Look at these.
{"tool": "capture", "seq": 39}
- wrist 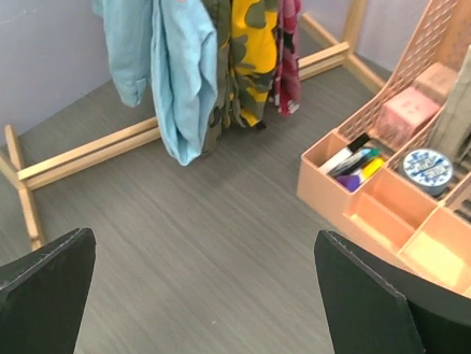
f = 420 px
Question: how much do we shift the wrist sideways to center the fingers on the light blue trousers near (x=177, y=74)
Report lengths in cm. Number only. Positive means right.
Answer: -3

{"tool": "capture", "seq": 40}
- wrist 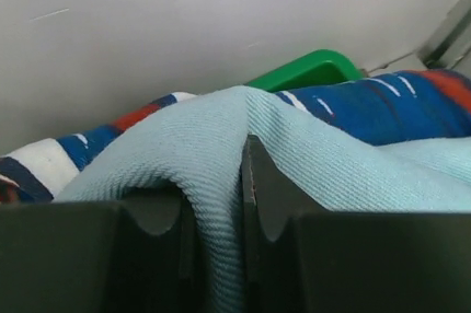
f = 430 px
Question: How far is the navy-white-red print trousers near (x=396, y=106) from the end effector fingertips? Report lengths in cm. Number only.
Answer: 11

